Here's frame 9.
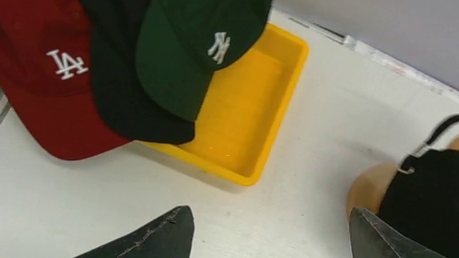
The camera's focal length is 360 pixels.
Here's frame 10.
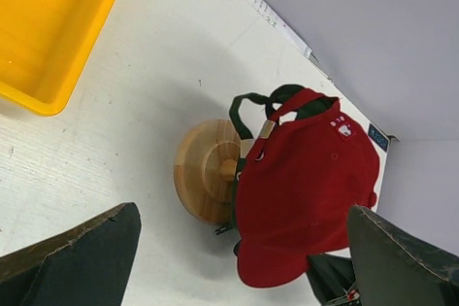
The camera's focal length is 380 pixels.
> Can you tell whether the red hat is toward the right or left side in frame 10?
right
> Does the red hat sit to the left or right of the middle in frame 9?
left
